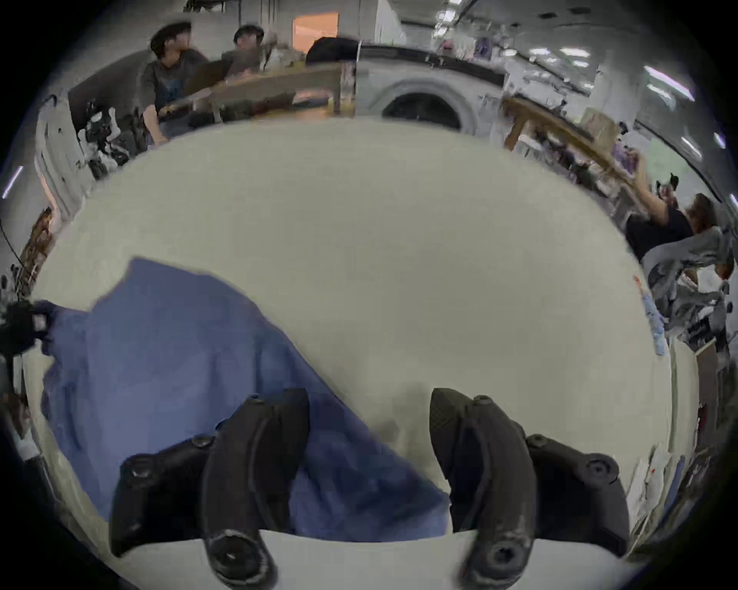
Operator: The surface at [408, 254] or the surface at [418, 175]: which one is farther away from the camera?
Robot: the surface at [418, 175]
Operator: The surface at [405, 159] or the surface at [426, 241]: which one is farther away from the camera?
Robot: the surface at [405, 159]
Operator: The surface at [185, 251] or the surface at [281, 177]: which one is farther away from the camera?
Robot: the surface at [281, 177]
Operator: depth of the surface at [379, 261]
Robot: about 17.1 centimetres
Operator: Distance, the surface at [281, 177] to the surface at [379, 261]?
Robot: about 17.3 centimetres
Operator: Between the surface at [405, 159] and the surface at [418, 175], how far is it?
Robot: about 4.9 centimetres
